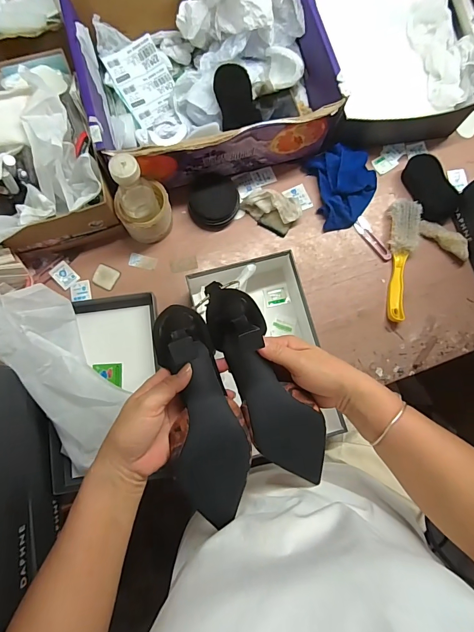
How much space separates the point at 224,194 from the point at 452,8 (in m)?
0.54

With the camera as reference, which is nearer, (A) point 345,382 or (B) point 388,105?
(A) point 345,382

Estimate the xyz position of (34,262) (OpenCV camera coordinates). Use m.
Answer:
(-0.359, -0.094, 0.646)

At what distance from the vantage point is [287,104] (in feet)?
2.36

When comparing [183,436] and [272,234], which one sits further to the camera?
[272,234]

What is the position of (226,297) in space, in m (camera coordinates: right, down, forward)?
(-0.012, -0.020, 0.403)

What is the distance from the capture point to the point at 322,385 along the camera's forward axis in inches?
14.86

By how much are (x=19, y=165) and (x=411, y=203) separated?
68.1 cm

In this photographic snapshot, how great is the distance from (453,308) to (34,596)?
28.79 inches

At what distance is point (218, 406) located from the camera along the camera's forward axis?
37.0cm

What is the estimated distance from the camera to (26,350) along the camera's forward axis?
0.51m

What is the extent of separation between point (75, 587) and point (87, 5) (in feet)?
2.71

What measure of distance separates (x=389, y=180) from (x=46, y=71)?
0.65m

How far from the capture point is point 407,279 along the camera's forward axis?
2.203 ft

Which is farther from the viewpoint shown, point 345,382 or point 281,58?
point 281,58

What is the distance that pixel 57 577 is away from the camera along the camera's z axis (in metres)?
0.32

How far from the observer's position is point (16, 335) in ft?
1.64

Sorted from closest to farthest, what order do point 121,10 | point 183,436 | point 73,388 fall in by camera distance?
1. point 183,436
2. point 73,388
3. point 121,10

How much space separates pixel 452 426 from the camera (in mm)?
1126

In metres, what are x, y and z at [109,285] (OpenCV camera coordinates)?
(-0.230, -0.056, 0.659)

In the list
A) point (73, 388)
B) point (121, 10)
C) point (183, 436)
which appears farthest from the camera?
point (121, 10)

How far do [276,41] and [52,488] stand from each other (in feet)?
2.84

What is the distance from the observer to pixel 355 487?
44.5cm
